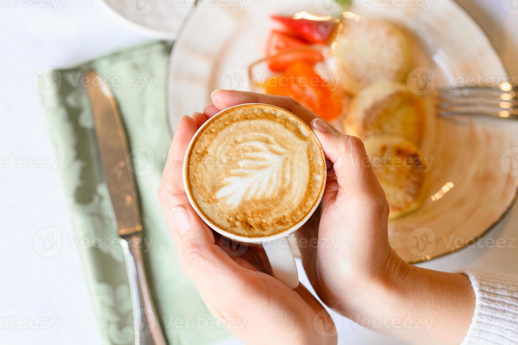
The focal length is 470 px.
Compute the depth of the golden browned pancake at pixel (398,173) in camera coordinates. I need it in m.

0.367

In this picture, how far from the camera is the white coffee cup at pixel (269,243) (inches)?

10.4

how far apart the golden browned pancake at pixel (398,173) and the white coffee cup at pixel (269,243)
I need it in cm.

15.1

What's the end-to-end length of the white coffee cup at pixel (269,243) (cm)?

10.4

